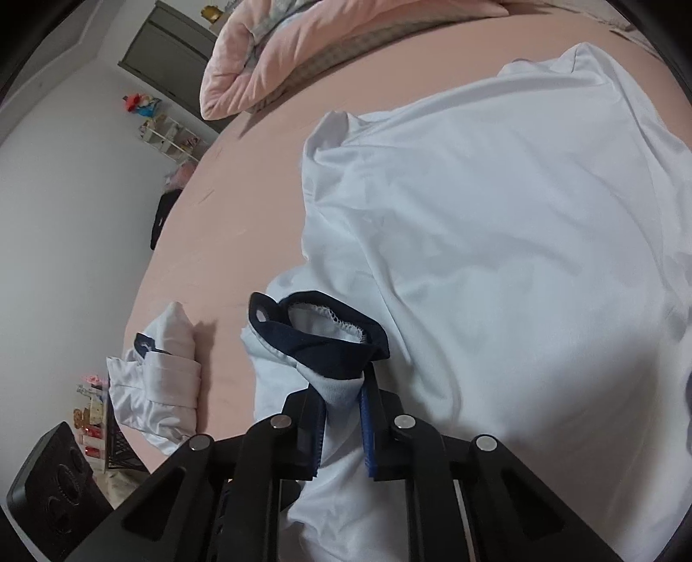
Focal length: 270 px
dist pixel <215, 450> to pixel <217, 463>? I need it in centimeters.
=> 0.5 cm.
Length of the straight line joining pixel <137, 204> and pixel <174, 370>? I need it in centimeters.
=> 223.9 cm.
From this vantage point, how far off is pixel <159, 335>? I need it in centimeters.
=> 22.5 cm.
